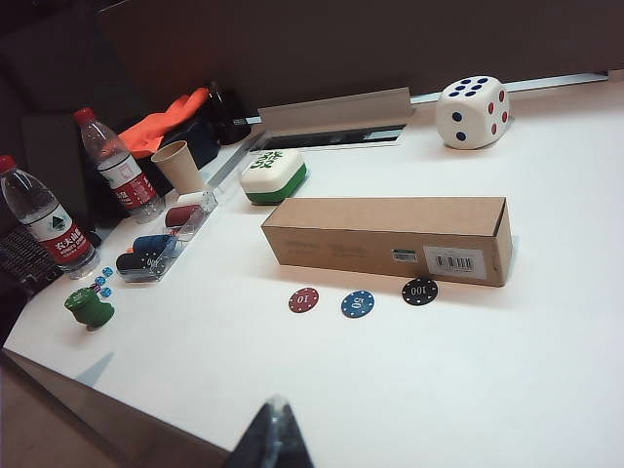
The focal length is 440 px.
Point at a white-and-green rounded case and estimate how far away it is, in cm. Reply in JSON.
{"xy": [273, 175], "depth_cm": 71.4}
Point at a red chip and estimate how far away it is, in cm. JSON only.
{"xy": [303, 299], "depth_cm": 53.8}
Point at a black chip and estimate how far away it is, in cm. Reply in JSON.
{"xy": [418, 292], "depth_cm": 48.3}
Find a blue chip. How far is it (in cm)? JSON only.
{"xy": [359, 304], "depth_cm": 49.9}
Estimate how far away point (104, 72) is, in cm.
145.1
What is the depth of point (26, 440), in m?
1.486
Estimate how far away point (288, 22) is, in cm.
86.2
